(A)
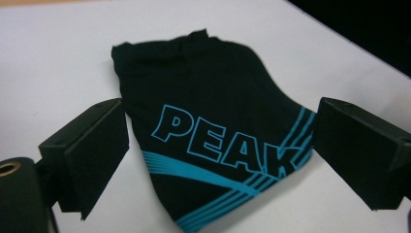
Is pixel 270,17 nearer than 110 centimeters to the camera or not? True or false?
true
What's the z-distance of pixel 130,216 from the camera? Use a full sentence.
The estimated depth of pixel 130,216 from the camera is 15.9 centimeters.
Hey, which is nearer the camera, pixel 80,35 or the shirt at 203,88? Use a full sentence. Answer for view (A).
Depth-wise, of pixel 80,35 and the shirt at 203,88, the nearer is the shirt at 203,88.
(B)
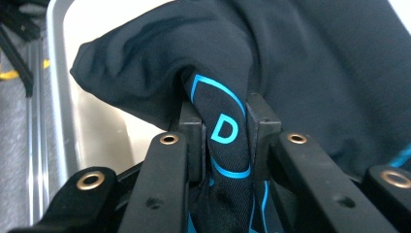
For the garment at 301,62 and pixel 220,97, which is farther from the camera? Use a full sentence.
When the garment at 301,62 and pixel 220,97 are compared by camera distance, the farther is the garment at 301,62.
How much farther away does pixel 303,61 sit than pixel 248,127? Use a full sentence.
Along the optical axis, pixel 303,61 is offset behind pixel 248,127 by 4.7 centimeters.
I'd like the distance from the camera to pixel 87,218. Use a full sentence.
Pixel 87,218 lies at roughly 4.9 centimeters from the camera.
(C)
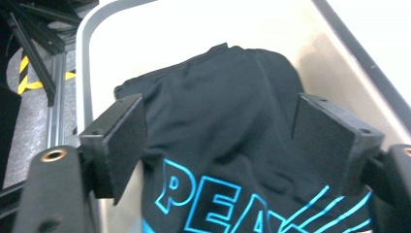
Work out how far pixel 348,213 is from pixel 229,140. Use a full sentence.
Going straight from pixel 348,213 to pixel 229,140 covers 11.4 centimeters.
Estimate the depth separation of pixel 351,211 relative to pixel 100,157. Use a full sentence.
From the camera, pixel 351,211 is more distant than pixel 100,157 by 10.2 centimeters.
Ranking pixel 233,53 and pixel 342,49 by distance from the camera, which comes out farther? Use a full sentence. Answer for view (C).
Ranking pixel 233,53 and pixel 342,49 by depth, the farther comes out as pixel 233,53.
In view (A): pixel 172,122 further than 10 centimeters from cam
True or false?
true
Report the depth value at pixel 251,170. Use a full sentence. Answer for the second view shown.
Measured from the camera, pixel 251,170 is 8.4 centimeters away.
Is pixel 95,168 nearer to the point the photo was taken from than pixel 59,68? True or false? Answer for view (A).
true
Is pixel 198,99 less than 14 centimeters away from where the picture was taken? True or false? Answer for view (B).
true
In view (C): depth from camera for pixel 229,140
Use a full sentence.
By my estimate, pixel 229,140 is 18.9 centimeters from the camera.
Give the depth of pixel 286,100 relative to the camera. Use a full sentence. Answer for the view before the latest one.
From where the picture was taken, pixel 286,100 is about 13.6 centimeters away.
